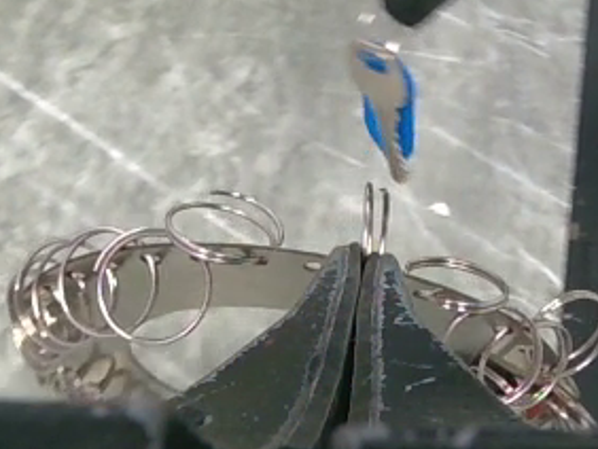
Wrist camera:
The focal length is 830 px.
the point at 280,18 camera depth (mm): 539
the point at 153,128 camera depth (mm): 489
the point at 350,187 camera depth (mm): 468
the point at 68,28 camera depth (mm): 529
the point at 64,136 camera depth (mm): 484
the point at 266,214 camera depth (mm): 457
